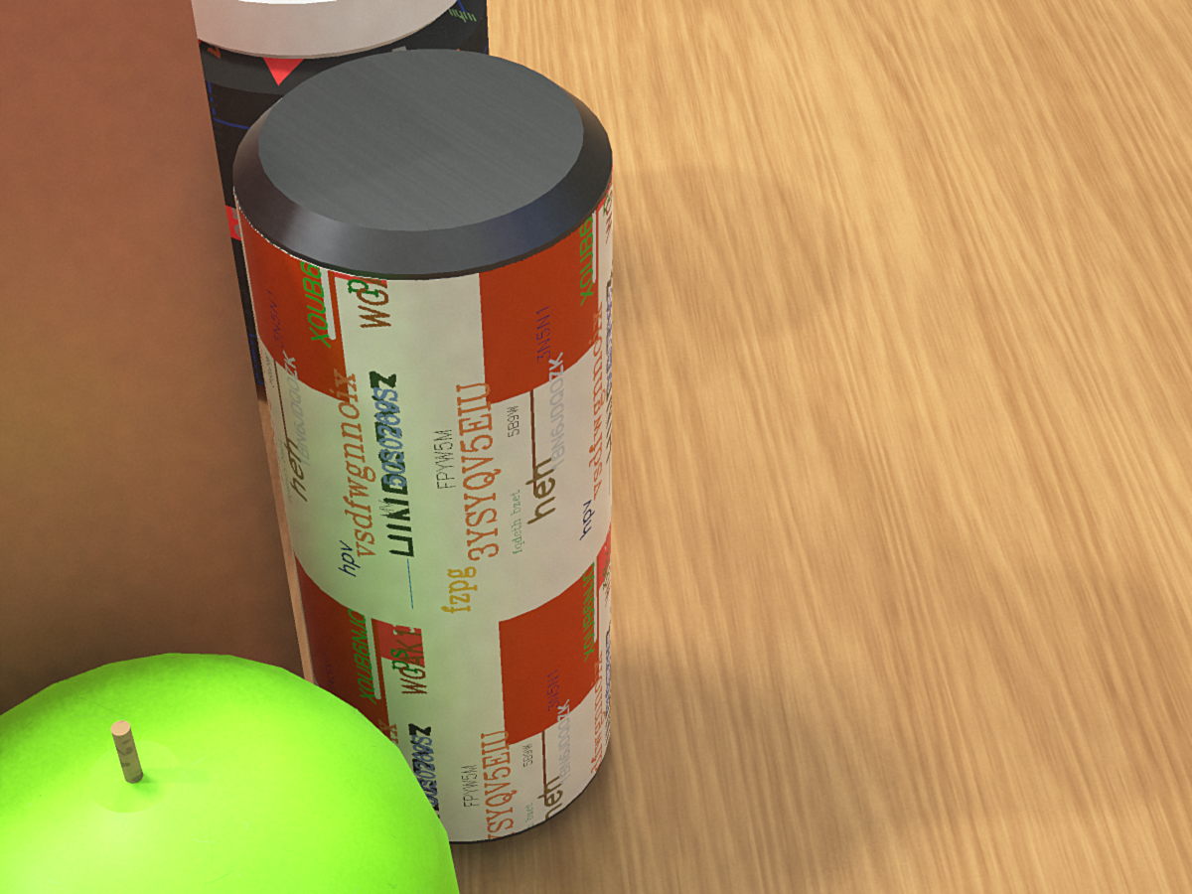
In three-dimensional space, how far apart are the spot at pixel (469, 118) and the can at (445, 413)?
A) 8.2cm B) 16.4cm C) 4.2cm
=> C) 4.2cm
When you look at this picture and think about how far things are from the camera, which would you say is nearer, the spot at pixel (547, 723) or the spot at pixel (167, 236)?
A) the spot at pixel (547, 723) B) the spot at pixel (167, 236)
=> B) the spot at pixel (167, 236)
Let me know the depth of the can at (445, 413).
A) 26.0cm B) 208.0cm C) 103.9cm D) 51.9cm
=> A) 26.0cm
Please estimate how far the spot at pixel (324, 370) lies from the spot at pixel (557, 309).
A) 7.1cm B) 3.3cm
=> B) 3.3cm
